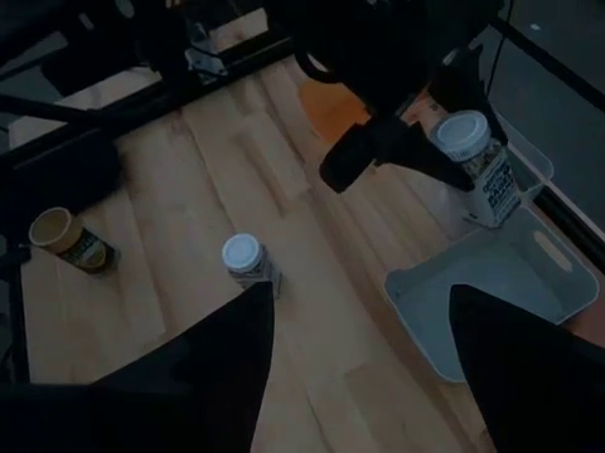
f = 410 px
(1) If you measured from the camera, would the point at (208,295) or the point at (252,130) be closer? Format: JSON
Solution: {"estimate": "point at (208,295)"}
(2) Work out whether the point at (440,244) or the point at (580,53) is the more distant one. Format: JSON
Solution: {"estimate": "point at (580,53)"}
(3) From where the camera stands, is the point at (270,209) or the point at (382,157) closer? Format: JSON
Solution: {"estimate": "point at (382,157)"}
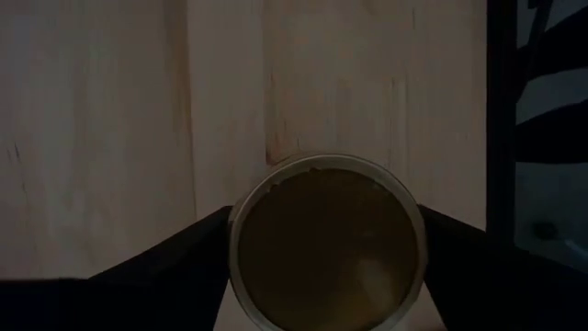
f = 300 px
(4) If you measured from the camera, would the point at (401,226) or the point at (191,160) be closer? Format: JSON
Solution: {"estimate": "point at (401,226)"}
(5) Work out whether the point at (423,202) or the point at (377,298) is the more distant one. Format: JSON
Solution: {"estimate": "point at (423,202)"}
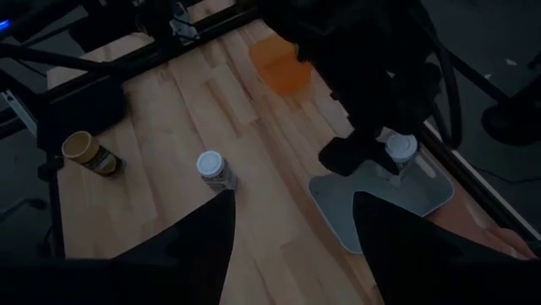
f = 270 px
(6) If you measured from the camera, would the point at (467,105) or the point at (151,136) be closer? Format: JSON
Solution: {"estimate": "point at (151,136)"}
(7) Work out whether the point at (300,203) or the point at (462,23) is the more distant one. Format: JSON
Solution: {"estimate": "point at (462,23)"}
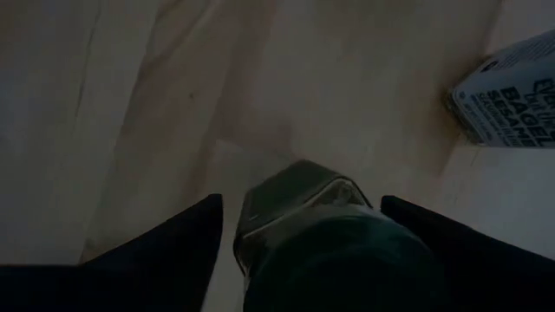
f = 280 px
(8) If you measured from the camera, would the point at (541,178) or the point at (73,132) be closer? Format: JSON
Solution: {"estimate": "point at (73,132)"}
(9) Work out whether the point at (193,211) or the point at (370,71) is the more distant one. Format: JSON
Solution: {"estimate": "point at (370,71)"}
